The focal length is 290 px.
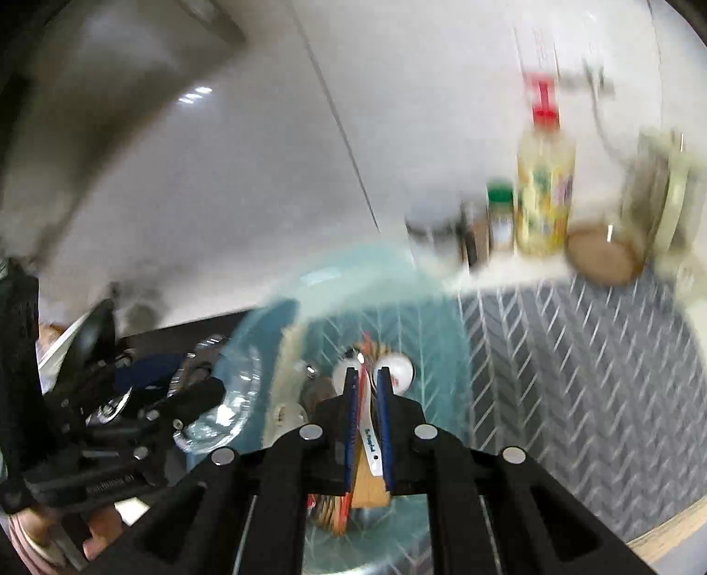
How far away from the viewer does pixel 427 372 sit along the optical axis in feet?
1.028

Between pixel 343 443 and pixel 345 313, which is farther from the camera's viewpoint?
pixel 345 313

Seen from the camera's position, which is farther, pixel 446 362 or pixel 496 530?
pixel 446 362

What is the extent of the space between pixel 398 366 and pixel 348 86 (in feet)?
1.174

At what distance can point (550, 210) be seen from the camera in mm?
301

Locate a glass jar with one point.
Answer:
(660, 204)

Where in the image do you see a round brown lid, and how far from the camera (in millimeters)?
(600, 257), 315 millimeters

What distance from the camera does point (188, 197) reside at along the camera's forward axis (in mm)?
429

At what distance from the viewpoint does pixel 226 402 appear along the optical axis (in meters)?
0.361

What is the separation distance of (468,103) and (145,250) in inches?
26.85

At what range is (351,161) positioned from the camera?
1.265 feet

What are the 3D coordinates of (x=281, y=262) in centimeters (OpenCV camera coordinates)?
(-13.6, -4.8, 52.8)

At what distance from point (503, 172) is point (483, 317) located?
22.6cm

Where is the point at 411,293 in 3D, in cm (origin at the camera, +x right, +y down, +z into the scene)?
(8.4, 0.8, 40.9)

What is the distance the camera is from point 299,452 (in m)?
0.067

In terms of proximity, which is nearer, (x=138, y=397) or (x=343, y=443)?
(x=343, y=443)

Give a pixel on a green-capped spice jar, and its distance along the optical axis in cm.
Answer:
[501, 213], 35.2 cm

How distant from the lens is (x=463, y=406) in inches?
10.67

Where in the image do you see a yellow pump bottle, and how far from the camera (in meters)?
(545, 193), 0.286 meters

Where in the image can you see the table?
(673, 536)

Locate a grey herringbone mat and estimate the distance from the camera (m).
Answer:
(591,384), 0.224 m

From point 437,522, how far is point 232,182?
1.582 ft

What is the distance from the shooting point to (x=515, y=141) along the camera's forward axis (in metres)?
0.327
